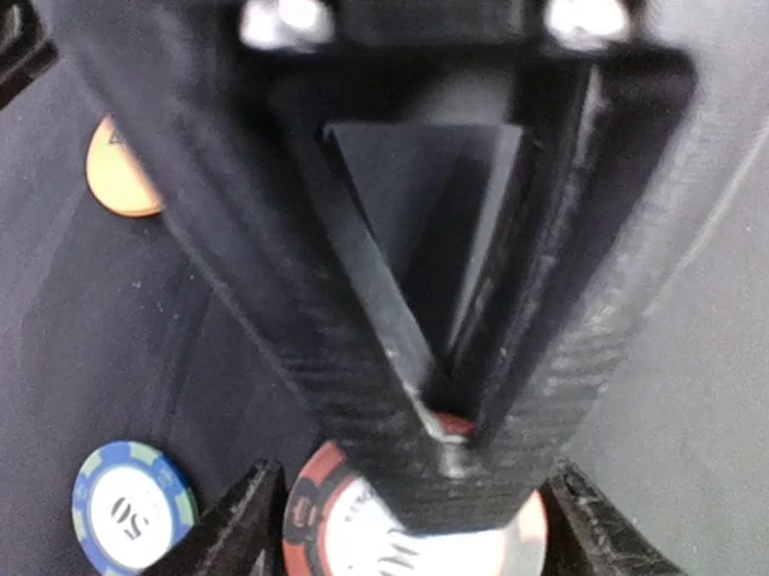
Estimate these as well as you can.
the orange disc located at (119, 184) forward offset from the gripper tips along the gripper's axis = 6 centimetres
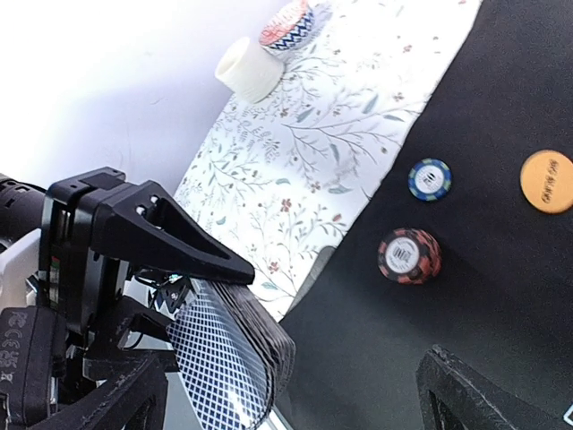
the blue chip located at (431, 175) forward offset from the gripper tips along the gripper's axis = 17 centimetres
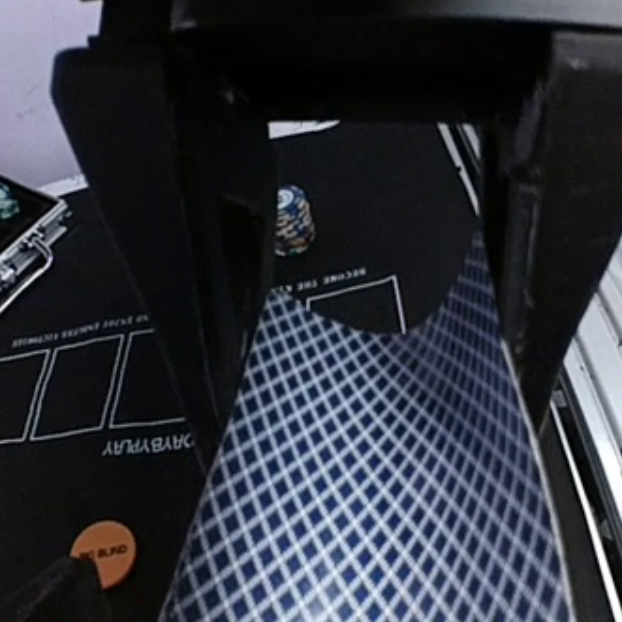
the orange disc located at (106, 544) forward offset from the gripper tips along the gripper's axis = 19 centimetres
